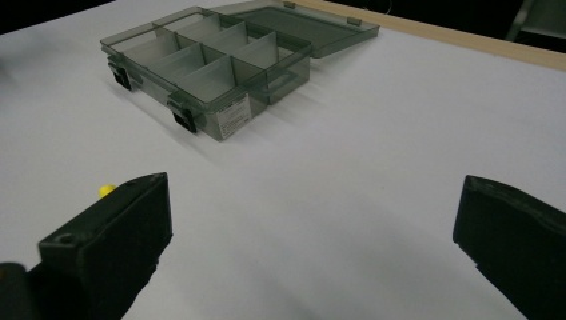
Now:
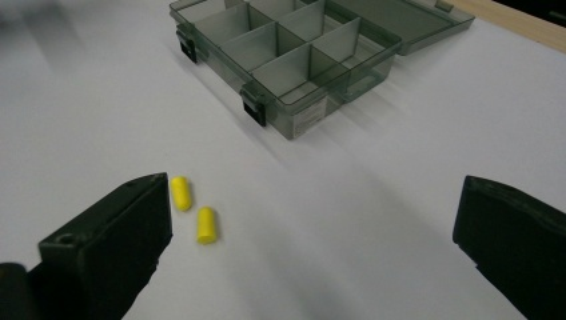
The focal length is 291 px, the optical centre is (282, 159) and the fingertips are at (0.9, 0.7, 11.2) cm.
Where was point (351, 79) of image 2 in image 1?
[268, 78]
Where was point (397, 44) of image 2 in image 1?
[307, 47]
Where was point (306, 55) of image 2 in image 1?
[229, 66]
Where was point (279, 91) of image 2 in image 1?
[206, 98]
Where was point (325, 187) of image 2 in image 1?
[255, 176]
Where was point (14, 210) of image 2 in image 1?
out of view
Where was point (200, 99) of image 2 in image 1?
[135, 119]
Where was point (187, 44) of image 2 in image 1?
[119, 73]
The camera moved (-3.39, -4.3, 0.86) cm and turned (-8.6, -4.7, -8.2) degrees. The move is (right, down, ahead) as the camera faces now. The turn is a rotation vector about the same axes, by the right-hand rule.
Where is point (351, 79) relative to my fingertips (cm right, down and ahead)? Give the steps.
Same point in image 1: (268, 78)
Lens distortion: small
Corrected for the turn = (268, 78) rotated by (8.6, 4.7, 8.2) degrees = (307, 29)
Parallax in y = 29 - 79 = -50 px
Pixels from centre = 29 - 159 = -130 px
Depth = (focal length × move down - pixels from centre × move ahead) / parallax = (291 × (-4.3) - (-130) × 0.86) / (-50) = (-1251.3 - (-111.8)) / (-50) = -1139.5 / (-50) = 22.8 cm
Right of the camera = (x - centre x) × depth / focal length = (351 - 282) × 22.8 / 291 = 5.4 cm
Down from the camera = (y - centre y) × depth / focal length = (79 - 159) × 22.8 / 291 = -6.3 cm
Offset = (right, down, depth) - fingertips = (5.4, -6.3, 22.8) - (0.9, 0.7, 11.2) = (4.5, -7.0, 11.6) cm
Between the fingers? no
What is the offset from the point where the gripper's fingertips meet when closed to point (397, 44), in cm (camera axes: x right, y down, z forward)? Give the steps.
Same point in image 1: (307, 47)
Lens distortion: small
Corrected for the turn = (307, 47) rotated by (8.6, 4.7, 8.2) degrees = (354, -1)
Parallax in y = -1 - 44 = -45 px
Pixels from centre = -1 - 159 = -160 px
Depth = (focal length × move down - pixels from centre × move ahead) / parallax = (291 × (-4.3) - (-160) × 0.86) / (-45) = (-1251.3 - (-137.6)) / (-45) = -1113.7 / (-45) = 24.7 cm
Right of the camera = (x - centre x) × depth / focal length = (397 - 282) × 24.7 / 291 = 9.8 cm
Down from the camera = (y - centre y) × depth / focal length = (44 - 159) × 24.7 / 291 = -9.8 cm
Offset = (right, down, depth) - fingertips = (9.8, -9.8, 24.7) - (0.9, 0.7, 11.2) = (8.9, -10.5, 13.5) cm
Between the fingers? no
